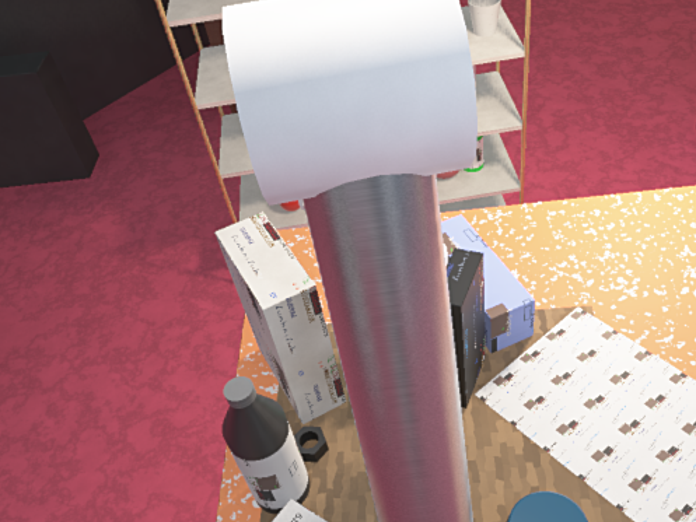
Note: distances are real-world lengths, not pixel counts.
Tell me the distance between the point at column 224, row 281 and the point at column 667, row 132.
~1.64 meters.
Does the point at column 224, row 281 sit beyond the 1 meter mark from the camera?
Yes.
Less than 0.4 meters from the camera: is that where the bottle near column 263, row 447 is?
No.
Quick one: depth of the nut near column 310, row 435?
~0.88 meters.
